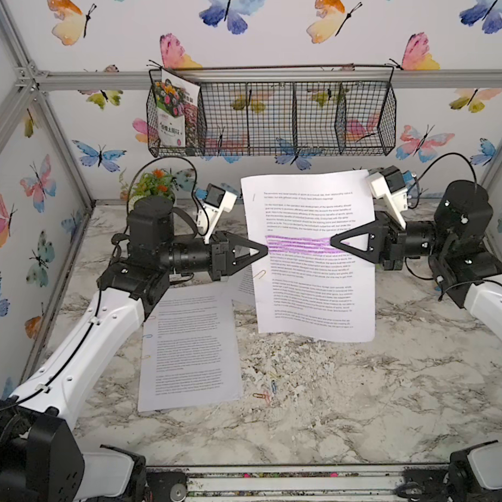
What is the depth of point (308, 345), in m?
0.944
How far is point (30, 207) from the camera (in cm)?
100.7
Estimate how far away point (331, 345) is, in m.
0.941
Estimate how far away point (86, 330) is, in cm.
49.6
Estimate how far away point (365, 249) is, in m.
0.654
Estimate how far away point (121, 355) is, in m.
0.926
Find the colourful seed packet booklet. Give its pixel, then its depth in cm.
(172, 105), 91.6 cm
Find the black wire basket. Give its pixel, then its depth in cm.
(237, 111), 99.4 cm
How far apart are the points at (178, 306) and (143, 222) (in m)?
0.478
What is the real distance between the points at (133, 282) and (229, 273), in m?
0.159
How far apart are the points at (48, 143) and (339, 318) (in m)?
0.865
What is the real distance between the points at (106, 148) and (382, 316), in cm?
85.4
